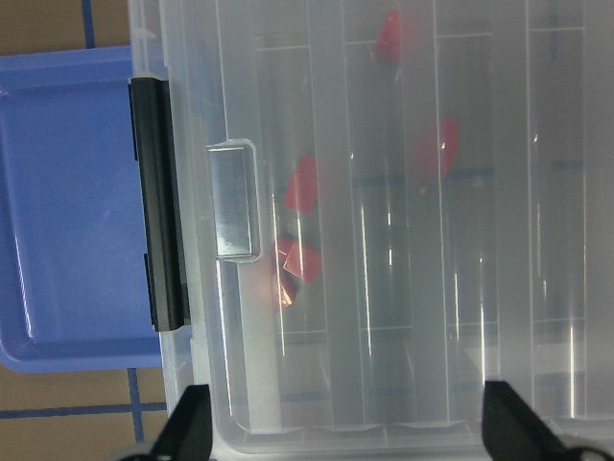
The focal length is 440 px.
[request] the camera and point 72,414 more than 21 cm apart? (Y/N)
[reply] Y
